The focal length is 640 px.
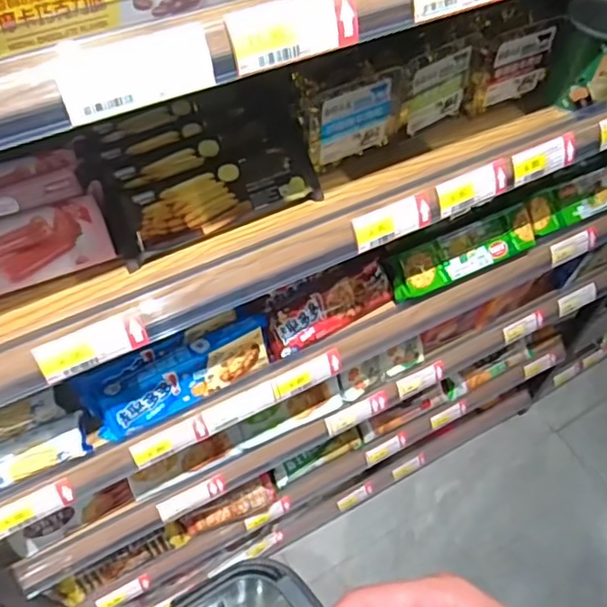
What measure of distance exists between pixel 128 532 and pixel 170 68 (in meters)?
0.743

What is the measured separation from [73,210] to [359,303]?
0.412m

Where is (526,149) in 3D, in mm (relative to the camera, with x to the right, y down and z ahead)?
(252, -175, 719)

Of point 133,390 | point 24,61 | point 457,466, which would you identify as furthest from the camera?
point 457,466

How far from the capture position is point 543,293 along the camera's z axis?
3.887 ft

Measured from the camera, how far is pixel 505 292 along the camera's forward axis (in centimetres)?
103.9

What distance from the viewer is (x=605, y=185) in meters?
0.967

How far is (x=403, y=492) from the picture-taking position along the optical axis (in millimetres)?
1523

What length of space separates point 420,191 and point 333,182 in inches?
3.62

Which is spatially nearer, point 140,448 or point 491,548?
point 140,448

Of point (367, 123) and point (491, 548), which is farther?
point (491, 548)

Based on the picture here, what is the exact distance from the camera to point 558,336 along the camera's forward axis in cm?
142.9

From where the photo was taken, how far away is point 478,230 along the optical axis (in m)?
0.887

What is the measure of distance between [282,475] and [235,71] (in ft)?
2.890

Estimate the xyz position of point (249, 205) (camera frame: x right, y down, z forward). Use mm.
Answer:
(-52, -94, 612)

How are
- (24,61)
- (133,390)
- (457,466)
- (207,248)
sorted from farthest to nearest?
(457,466) > (133,390) > (207,248) > (24,61)

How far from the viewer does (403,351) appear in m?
1.033

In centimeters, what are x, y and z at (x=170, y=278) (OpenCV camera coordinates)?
(-12.3, -2.3, 58.9)

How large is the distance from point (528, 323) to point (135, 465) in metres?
0.761

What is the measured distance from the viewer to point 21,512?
71.4cm

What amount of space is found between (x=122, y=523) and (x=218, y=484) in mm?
146

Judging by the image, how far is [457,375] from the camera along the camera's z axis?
1.290m

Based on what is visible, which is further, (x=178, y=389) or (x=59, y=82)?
(x=178, y=389)
